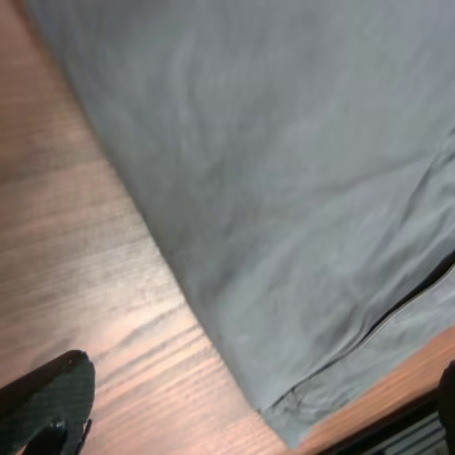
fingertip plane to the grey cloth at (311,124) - 14.0 cm
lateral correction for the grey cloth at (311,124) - right
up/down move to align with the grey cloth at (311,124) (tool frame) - up 2.8 cm
